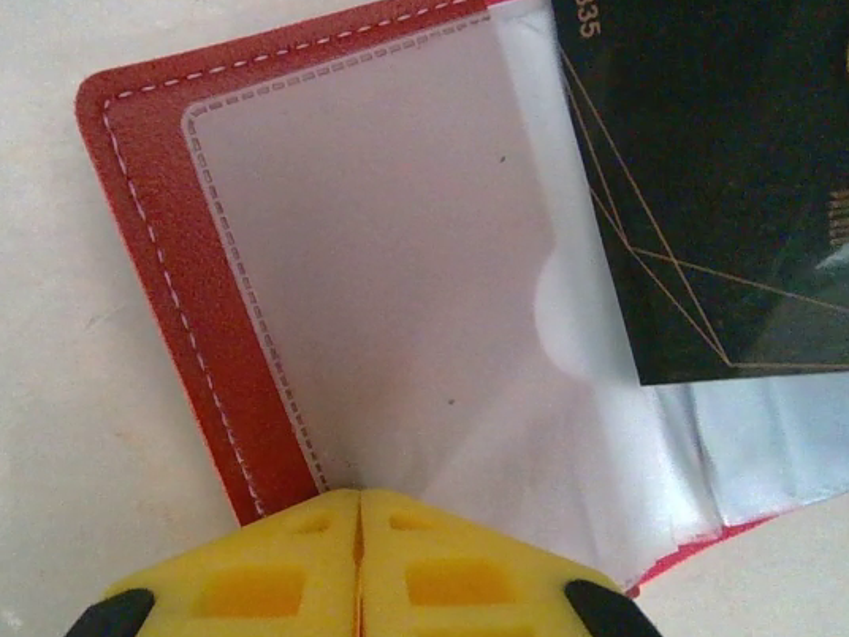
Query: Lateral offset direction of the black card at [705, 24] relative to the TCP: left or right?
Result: The black card at [705, 24] lies to the gripper's right.
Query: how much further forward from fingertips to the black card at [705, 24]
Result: The fingertips would come level with the black card at [705, 24] after a forward move of 0.023 m.
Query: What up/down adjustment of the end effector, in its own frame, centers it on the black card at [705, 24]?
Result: The TCP, moving up or down in the tool frame to center on the black card at [705, 24], needs to go 0.068 m up.
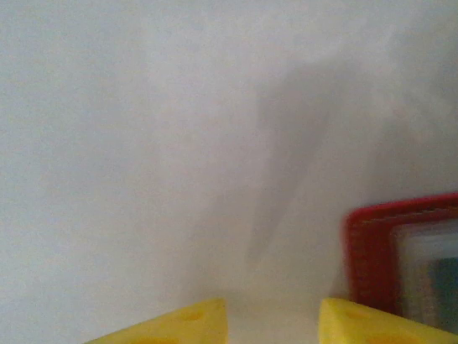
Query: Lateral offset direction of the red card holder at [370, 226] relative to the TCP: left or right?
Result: The red card holder at [370, 226] lies to the gripper's right.
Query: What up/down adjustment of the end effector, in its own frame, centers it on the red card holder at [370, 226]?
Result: The TCP, moving up or down in the tool frame to center on the red card holder at [370, 226], needs to go 0.026 m up.
